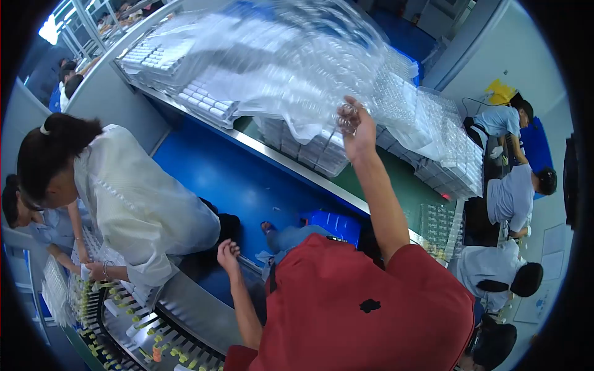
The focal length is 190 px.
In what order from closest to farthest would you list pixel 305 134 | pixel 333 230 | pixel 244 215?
1. pixel 305 134
2. pixel 333 230
3. pixel 244 215

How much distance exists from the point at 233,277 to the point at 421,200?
2.896 ft

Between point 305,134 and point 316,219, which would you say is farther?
point 316,219

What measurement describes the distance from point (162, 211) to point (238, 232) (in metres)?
0.96

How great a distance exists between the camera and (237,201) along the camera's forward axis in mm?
1477

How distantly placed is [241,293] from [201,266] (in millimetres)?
546

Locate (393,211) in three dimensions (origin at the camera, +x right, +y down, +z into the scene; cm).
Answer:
(21.5, 6.0, 34.7)

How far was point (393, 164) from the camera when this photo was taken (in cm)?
89.4

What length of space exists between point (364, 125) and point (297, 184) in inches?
46.52

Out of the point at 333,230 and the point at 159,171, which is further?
the point at 333,230

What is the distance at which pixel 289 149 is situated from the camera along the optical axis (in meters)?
0.76

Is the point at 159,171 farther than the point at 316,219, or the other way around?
the point at 316,219

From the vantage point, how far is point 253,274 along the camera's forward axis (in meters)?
1.32

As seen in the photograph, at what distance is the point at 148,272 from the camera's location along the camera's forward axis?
0.34 meters

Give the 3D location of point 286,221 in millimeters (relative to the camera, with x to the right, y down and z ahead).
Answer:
(-20, 310, 1486)

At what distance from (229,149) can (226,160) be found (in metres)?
0.09

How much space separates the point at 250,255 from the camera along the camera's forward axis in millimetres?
1390

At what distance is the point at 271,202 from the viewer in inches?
59.70

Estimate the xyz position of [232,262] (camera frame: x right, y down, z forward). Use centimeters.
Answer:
(-17.6, 25.1, 53.8)

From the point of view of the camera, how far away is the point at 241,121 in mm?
826

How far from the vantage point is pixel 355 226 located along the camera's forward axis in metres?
0.91

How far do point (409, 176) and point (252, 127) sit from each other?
2.689 ft

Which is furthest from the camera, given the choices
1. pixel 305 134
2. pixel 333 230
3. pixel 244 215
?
pixel 244 215
